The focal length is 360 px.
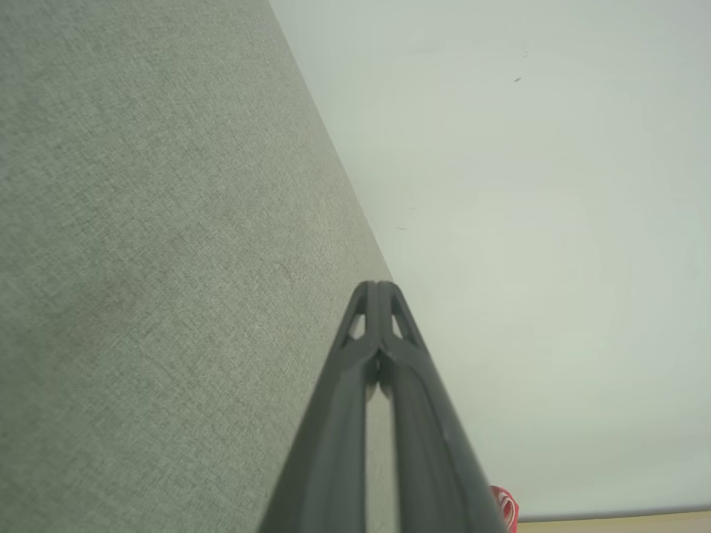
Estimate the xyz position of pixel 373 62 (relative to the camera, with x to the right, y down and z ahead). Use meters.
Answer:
(0.028, -0.306, 0.541)

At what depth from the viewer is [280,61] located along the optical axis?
0.344m

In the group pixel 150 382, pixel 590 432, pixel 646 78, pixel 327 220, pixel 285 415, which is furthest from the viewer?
pixel 590 432

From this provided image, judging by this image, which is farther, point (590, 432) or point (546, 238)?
point (590, 432)

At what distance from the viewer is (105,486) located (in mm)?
121

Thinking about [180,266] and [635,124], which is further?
[635,124]

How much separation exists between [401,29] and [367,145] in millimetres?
170

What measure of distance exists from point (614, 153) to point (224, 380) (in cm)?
65.7

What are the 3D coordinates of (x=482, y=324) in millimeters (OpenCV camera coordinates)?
(282, 128, 775)

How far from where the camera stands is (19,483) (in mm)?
102

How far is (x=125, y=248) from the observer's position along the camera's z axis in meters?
0.146

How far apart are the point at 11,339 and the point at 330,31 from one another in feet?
1.838

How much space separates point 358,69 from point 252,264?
452mm

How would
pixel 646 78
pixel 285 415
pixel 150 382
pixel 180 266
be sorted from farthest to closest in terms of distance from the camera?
pixel 646 78
pixel 285 415
pixel 180 266
pixel 150 382

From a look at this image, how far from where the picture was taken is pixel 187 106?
0.197m

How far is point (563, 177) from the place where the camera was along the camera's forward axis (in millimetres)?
590

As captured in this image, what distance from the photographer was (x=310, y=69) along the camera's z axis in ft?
1.824

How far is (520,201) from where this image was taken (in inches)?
24.51

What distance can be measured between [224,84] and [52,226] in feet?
0.511

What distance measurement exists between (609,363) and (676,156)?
0.460m

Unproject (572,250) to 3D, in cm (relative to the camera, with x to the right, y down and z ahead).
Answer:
(40.7, -3.1, 65.5)

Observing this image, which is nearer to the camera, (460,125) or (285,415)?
(285,415)

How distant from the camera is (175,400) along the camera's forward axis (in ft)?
0.496
